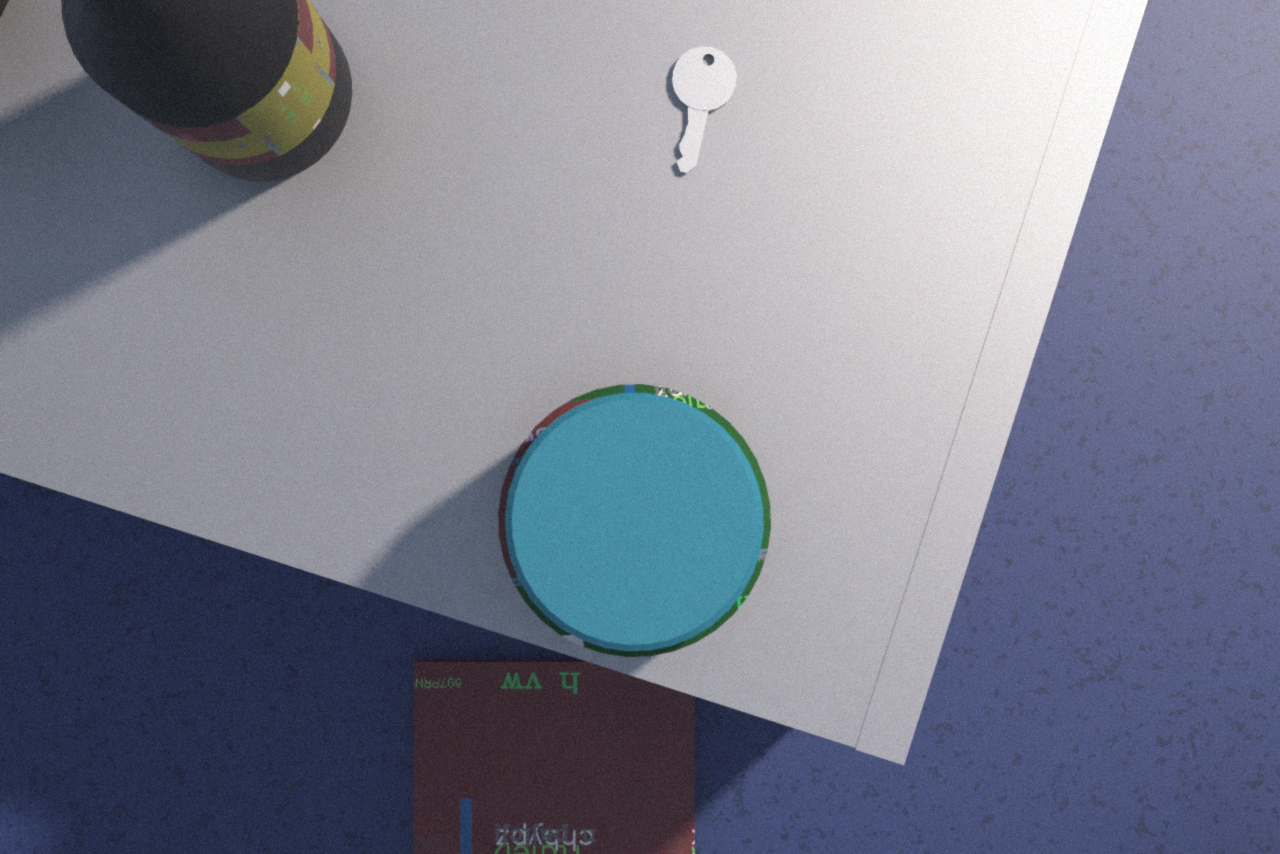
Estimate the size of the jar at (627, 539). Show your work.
True size ~ 7.8 cm
Edges: (591, 649), (677, 391)
Size in pixels = sqrt((677 - 591)**2 + (649 - 391)**2) = 272 px
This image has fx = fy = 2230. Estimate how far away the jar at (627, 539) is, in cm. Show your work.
Distance = focal length * true size / size in pixels = 2230 * 7.8 / 272 = 63.9 cm
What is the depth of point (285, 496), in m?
0.730
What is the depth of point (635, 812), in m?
0.970
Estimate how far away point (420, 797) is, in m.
0.970
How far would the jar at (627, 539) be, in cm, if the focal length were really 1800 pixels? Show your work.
Distance = focal length * true size / size in pixels = 1800 * 7.8 / 272 = 51.6 cm
